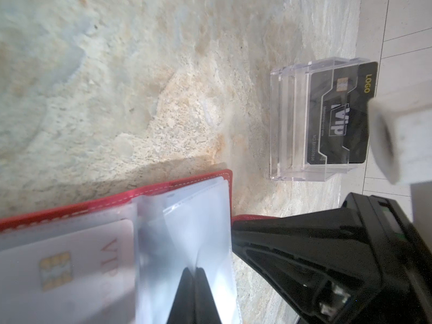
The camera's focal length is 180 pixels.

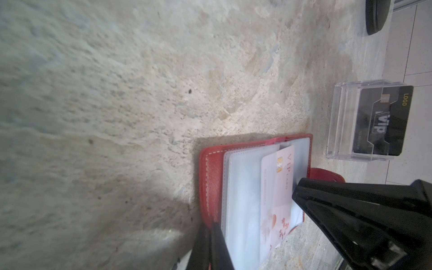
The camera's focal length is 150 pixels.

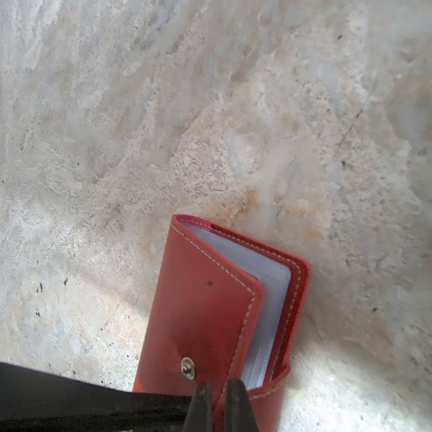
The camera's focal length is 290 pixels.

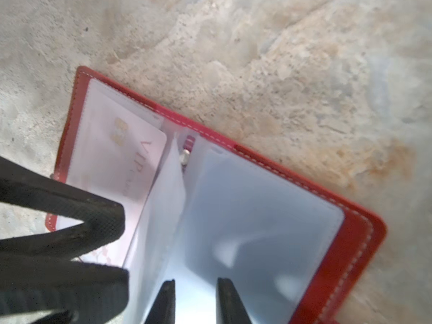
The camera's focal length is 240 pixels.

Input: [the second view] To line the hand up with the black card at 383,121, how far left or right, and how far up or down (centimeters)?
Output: 25.3 cm right and 1.6 cm up should do it.
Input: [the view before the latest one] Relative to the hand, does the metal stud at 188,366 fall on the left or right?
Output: Pretty sure it's left.
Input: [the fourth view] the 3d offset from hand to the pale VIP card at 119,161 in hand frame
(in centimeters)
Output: About 4.2 cm left, 2.1 cm up and 6.2 cm forward.
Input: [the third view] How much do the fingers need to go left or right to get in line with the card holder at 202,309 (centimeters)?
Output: 0.7 cm left.
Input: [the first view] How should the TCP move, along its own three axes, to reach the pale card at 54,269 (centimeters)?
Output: Shift 5.0 cm left, 2.8 cm up and 1.7 cm back.
